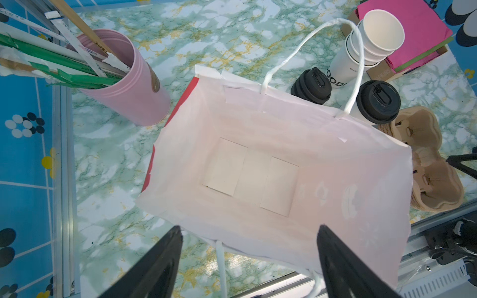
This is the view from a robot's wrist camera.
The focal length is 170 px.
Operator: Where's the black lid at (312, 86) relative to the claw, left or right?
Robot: right
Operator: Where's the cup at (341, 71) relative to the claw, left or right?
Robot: right
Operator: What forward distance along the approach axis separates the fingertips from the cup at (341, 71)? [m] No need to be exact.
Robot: 0.36
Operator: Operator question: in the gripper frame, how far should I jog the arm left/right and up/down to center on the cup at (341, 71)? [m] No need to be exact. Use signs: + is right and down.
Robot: 0.23, -0.04
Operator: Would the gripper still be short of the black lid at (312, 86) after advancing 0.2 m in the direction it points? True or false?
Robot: True
